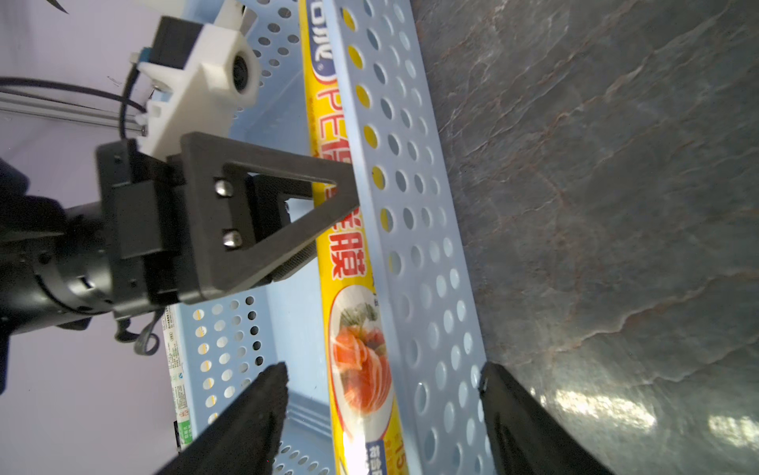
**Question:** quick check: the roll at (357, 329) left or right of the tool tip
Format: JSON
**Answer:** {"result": "left"}

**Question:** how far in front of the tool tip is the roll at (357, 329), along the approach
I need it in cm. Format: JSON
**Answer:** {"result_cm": 2.1}

